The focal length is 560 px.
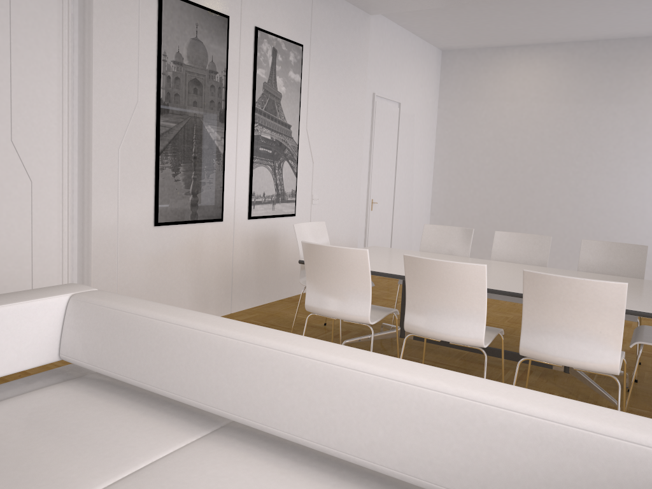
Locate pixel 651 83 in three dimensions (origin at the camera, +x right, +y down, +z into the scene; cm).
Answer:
(462, -213, 802)

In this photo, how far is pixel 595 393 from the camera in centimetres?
373

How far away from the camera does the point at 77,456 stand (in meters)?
1.61

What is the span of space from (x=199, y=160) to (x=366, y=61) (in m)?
3.18

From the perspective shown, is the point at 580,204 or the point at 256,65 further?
the point at 580,204

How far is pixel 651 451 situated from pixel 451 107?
29.2ft

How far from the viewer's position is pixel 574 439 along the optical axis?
4.05ft

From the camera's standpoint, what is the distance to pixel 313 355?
1605mm

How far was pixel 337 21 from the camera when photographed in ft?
20.9

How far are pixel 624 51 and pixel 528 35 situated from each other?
1392 millimetres

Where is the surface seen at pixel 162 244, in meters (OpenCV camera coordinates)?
(-1.30, 0.10, 4.49)

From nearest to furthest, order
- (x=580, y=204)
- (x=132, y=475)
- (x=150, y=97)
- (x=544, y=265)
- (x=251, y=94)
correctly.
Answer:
(x=132, y=475) → (x=150, y=97) → (x=544, y=265) → (x=251, y=94) → (x=580, y=204)

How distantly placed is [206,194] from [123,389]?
2.88 meters

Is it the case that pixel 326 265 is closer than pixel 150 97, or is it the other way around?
pixel 326 265

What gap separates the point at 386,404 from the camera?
1462mm

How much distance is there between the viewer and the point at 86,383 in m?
2.16

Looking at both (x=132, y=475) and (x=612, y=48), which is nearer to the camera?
(x=132, y=475)

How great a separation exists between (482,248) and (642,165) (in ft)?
8.67

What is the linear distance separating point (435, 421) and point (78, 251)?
3344 mm

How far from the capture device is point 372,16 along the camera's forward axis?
7.40m

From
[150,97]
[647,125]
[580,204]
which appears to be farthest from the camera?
[580,204]

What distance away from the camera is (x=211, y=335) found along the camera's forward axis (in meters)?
1.79

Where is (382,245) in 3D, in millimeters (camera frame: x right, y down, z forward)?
(828, 188, 8293)
